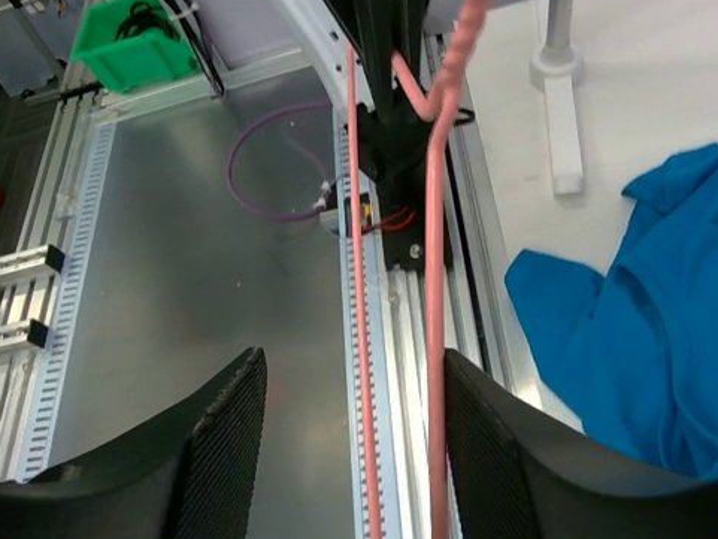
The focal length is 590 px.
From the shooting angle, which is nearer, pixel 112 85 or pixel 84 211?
pixel 84 211

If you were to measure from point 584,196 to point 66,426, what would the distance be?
23.45 inches

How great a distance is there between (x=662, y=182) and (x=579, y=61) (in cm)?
18.8

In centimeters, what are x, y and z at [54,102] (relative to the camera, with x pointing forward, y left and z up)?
(228.6, 119.7, 65.7)

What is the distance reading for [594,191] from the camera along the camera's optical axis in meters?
0.588

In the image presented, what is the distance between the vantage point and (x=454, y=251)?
1.972ft

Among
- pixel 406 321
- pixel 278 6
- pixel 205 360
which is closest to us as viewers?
pixel 278 6

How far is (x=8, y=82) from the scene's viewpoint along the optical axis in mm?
2375

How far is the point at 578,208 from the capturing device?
0.584 m

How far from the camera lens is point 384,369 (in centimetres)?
55.6

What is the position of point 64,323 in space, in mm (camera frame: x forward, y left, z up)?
(689, 350, -64)

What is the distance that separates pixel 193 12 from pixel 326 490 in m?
0.613

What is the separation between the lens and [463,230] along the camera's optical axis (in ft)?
2.006

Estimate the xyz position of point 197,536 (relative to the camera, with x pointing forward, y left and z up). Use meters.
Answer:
(0.080, 0.022, -0.037)

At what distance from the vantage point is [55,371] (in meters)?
0.657

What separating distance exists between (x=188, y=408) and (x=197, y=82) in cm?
83.2

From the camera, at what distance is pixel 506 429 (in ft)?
0.291

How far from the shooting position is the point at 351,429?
0.537 m

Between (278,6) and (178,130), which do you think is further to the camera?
(178,130)

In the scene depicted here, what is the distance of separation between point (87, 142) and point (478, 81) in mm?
562

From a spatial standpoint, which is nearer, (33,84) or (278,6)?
(278,6)

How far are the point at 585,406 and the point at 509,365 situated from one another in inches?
3.29

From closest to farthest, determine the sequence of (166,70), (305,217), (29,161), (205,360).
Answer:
(205,360) → (305,217) → (166,70) → (29,161)
